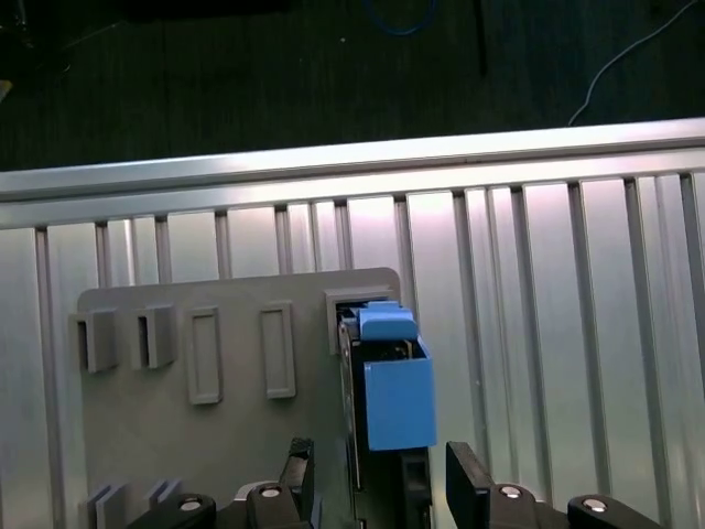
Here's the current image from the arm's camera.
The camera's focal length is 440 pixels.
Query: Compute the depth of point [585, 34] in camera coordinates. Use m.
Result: 1.144 metres
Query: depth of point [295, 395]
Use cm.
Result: 27.6 centimetres
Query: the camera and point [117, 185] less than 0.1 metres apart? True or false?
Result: false
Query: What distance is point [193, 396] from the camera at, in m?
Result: 0.264 metres
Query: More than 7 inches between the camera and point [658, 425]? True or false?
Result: true
